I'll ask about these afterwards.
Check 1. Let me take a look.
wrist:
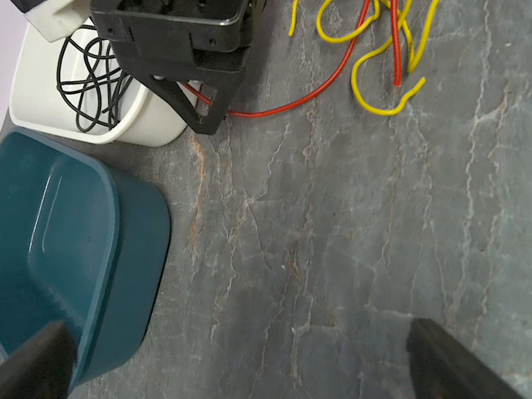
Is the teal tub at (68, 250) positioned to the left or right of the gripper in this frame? Left.
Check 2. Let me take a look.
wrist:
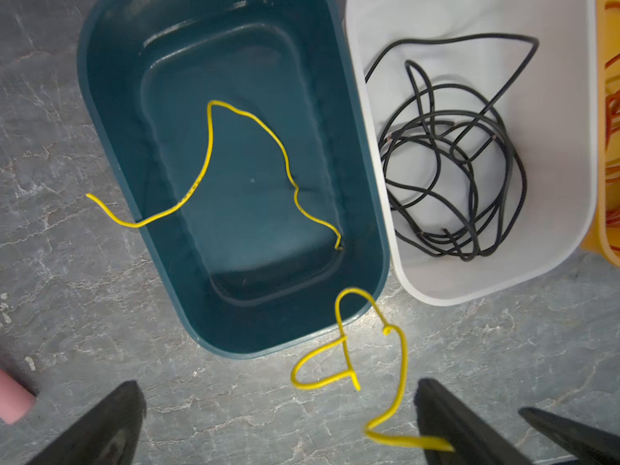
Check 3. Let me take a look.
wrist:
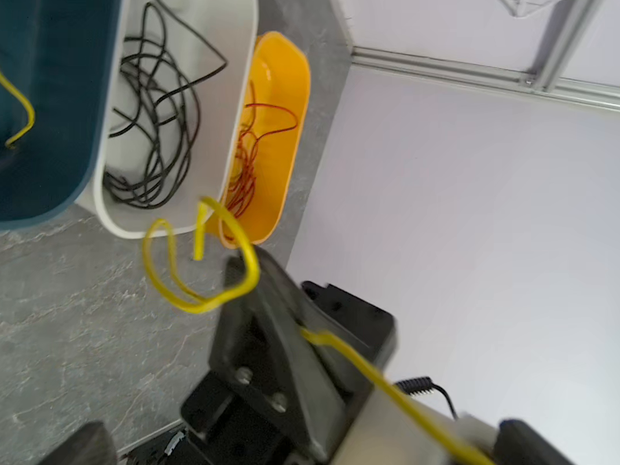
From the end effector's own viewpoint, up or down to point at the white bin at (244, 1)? Up.
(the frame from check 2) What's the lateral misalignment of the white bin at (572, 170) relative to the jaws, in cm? Right by 23.3 centimetres.
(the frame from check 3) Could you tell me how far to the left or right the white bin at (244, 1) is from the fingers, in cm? Left by 4.5 centimetres.
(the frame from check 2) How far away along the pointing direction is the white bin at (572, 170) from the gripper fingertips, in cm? Approximately 14.9 centimetres.
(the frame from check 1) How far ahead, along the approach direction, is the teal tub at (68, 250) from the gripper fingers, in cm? Approximately 21.8 centimetres.
